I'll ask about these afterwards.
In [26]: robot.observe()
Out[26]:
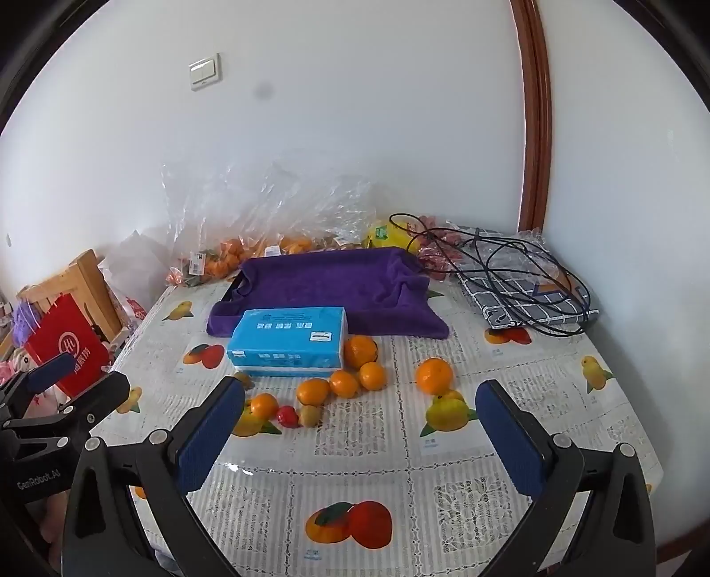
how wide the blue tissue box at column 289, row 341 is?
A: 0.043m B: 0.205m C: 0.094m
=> C
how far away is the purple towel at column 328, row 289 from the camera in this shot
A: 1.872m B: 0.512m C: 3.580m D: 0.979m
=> B
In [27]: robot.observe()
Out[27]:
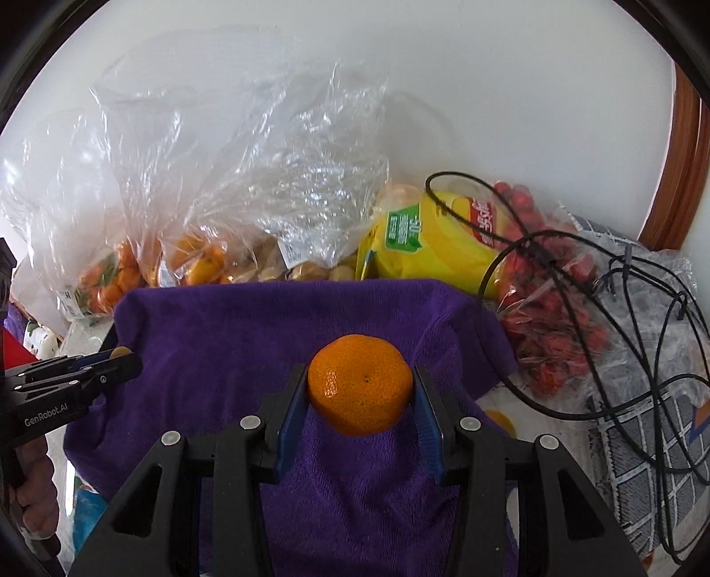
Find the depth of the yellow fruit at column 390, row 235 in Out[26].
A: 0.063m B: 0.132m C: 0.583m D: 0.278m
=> C
